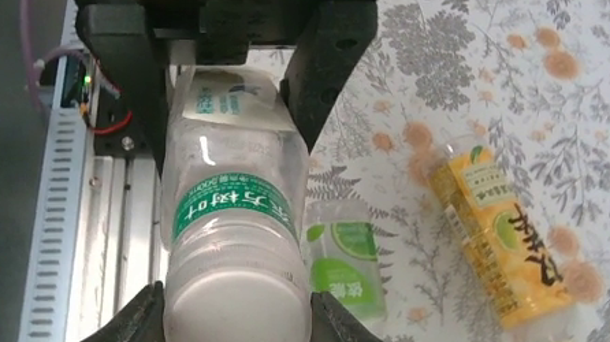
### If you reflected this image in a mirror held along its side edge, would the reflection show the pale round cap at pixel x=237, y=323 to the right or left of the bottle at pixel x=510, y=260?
right

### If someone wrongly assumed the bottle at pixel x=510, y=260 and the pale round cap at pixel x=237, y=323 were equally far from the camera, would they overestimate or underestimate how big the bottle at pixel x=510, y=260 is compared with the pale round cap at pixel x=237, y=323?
underestimate

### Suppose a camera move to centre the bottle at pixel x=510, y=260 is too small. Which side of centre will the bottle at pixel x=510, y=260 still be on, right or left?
right

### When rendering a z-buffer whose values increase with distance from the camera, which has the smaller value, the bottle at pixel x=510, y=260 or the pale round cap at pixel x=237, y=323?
the pale round cap

